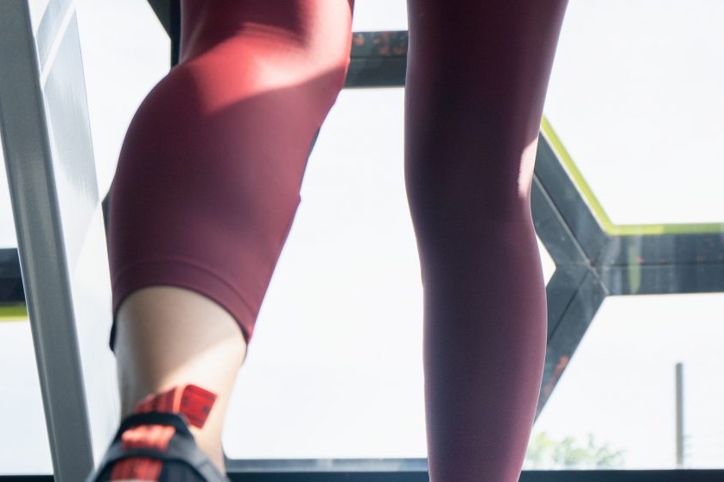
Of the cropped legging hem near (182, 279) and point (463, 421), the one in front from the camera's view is the cropped legging hem near (182, 279).
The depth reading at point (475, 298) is 122 cm.
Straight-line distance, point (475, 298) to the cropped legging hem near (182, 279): 44 cm.
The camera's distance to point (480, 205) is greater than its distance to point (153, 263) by 37 cm.
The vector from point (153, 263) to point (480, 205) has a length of 46 cm.
